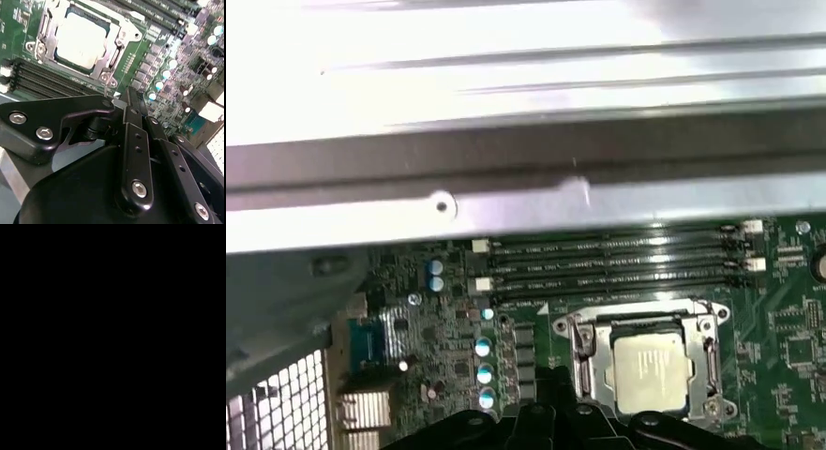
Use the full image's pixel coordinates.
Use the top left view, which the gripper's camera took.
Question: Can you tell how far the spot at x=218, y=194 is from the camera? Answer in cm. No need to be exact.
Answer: 9 cm

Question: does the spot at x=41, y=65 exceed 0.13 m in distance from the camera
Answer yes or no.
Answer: Yes

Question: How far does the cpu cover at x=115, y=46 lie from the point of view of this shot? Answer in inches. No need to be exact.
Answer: 7 in

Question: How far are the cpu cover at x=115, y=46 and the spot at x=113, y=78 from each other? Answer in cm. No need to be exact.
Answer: 3 cm

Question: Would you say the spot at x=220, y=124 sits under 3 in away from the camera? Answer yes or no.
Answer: No

